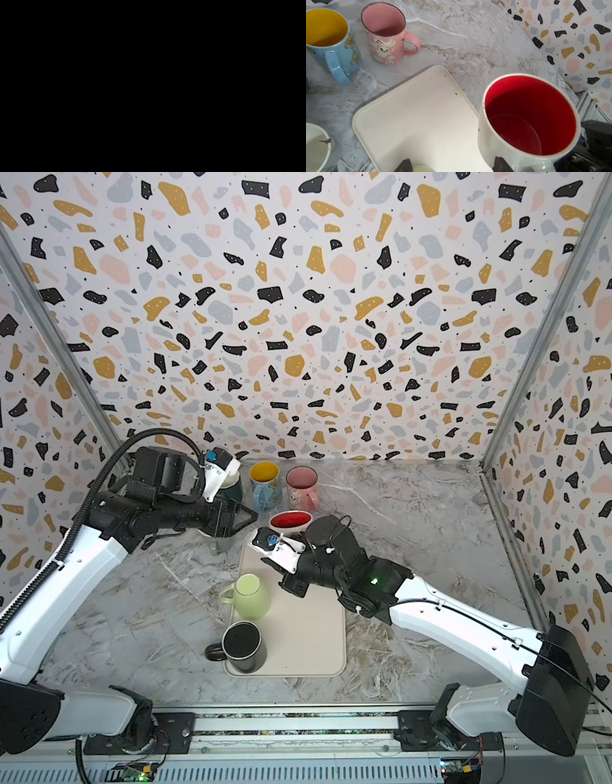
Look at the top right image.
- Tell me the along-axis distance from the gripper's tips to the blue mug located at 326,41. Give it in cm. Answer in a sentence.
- Along the gripper's pointing direction, the blue mug located at 326,41 lies ahead of the fingertips by 26.5 cm.
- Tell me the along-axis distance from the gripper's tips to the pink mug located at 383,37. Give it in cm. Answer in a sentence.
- Along the gripper's pointing direction, the pink mug located at 383,37 lies ahead of the fingertips by 24.9 cm.
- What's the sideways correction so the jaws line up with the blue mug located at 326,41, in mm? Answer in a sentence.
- The lateral move that lines the hand up with the blue mug located at 326,41 is 273 mm left.
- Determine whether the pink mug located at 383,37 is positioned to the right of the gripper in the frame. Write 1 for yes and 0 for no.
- 0
